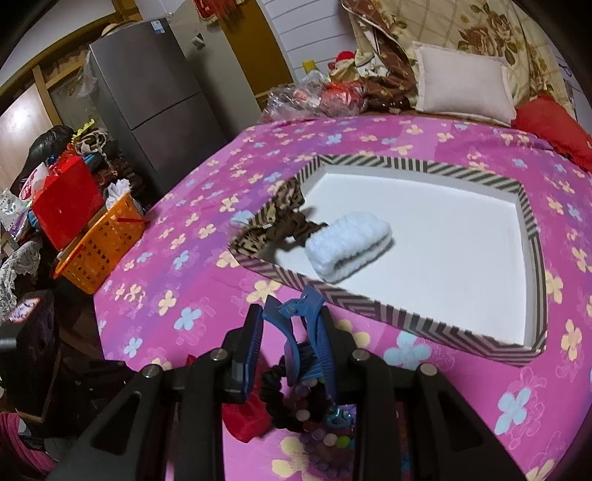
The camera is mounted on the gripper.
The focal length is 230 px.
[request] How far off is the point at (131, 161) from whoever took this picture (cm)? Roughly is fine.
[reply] ~116 centimeters
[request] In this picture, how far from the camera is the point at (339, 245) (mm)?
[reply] ~202 millimeters
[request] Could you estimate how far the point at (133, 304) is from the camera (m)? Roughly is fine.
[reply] ~0.33 meters
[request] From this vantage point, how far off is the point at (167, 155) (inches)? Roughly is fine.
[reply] ~43 inches
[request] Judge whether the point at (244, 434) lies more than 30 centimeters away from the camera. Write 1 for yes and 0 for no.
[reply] 0
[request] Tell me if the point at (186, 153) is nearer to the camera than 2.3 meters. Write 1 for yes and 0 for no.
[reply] 1
